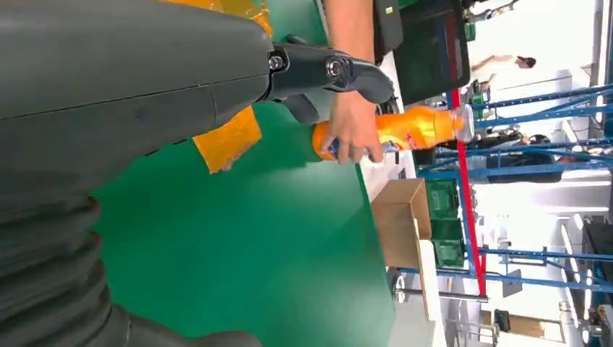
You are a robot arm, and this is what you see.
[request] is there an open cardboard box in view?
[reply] Yes, there is.
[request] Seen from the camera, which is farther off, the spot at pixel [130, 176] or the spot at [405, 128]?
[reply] The spot at [405, 128].
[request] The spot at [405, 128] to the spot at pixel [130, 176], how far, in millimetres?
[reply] Approximately 420 mm.
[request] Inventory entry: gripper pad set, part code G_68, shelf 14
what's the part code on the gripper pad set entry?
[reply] G_68
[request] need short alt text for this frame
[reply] A hand holds a bottle of orange drink beside a black robot gripper over a table.
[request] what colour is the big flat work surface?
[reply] The work surface is green.
